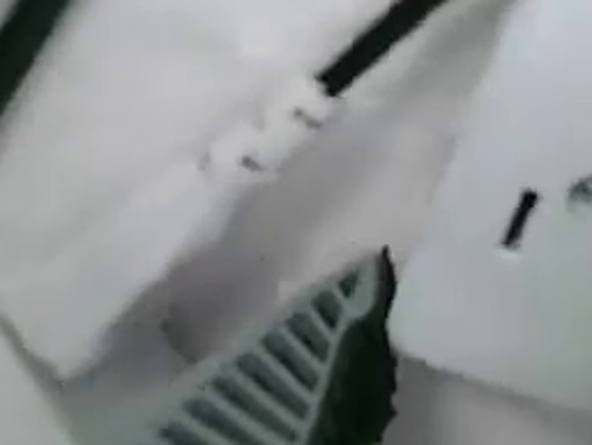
the point at (424, 70) depth (centimetres) ... 11.7
the point at (247, 376) depth (centimetres) ... 10.5
the point at (507, 379) depth (centimetres) ... 10.7
the point at (116, 397) depth (centimetres) ... 12.4
